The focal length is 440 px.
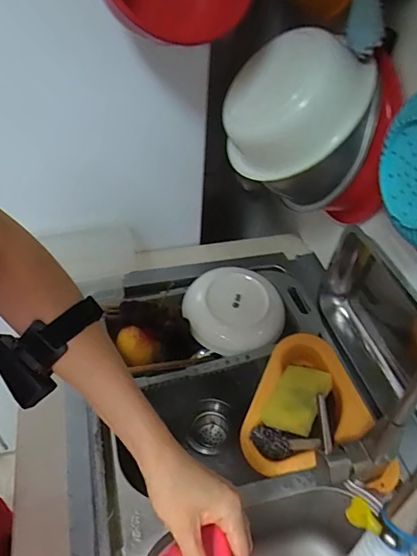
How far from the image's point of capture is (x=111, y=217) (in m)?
0.913

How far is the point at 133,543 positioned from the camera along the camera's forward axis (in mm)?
550

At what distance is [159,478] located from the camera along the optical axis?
36.5 cm

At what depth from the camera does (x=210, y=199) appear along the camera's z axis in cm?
155.6

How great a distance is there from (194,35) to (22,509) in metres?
0.714

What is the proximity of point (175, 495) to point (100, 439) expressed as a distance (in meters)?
0.291

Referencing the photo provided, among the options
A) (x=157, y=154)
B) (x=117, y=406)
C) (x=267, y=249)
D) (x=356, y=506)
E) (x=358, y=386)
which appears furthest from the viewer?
(x=267, y=249)

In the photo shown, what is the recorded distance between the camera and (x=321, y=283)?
35.48 inches

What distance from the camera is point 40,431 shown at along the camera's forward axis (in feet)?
2.054

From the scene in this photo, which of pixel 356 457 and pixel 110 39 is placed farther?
pixel 110 39

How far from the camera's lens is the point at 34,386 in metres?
0.395

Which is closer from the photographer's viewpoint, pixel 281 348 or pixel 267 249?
pixel 281 348

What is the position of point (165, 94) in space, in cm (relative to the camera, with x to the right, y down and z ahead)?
(-7.0, -29.8, 70.8)

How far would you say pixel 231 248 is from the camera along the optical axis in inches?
44.02

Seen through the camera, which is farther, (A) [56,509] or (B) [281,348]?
(B) [281,348]

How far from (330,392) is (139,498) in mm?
339

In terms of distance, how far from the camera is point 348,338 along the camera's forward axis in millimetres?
820

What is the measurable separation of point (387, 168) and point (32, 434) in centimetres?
60.5

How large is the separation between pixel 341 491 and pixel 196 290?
0.428m

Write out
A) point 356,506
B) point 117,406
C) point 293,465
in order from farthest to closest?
point 293,465 > point 117,406 > point 356,506

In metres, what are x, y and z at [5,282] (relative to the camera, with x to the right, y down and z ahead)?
(-0.165, 0.003, 0.356)

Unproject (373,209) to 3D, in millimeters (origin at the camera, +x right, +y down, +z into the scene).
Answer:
(293, -122, 778)

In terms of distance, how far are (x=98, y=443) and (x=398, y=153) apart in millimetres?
551
